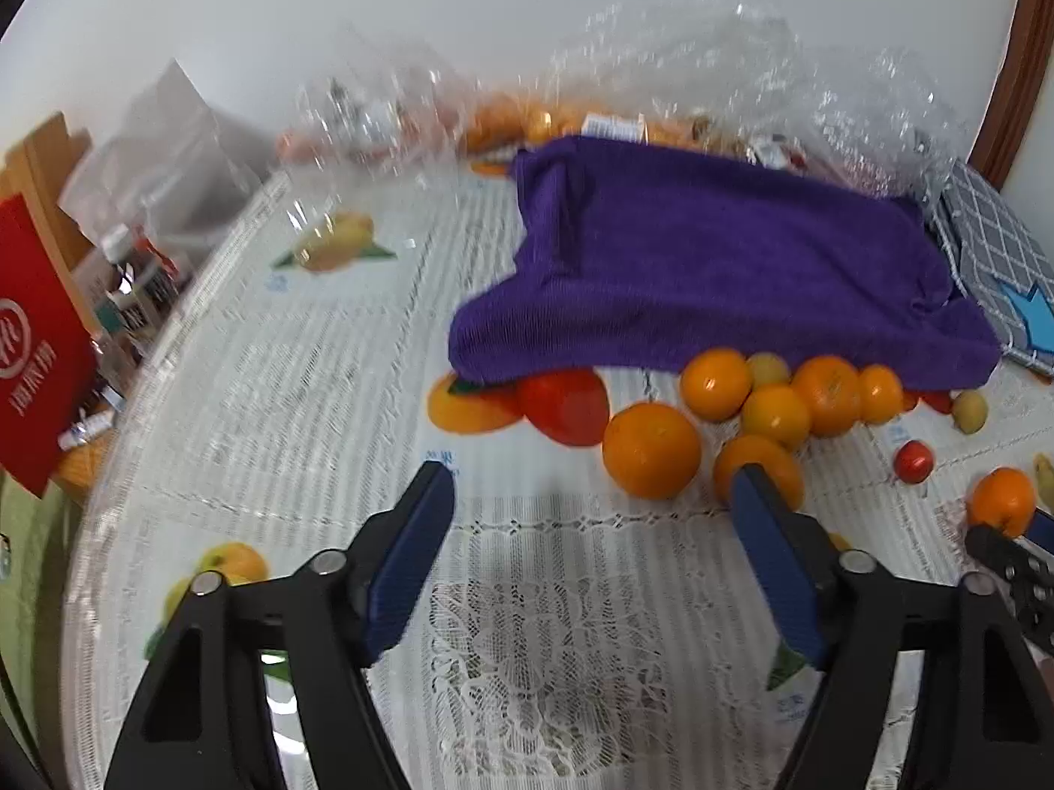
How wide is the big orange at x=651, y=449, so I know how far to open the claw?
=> 4.0 centimeters
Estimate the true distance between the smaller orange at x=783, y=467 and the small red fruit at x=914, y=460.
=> 9.1 centimeters
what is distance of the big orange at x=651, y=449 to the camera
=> 17.1 centimeters
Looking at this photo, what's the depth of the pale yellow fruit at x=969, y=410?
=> 22.2 centimeters
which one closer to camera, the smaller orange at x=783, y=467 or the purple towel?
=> The smaller orange
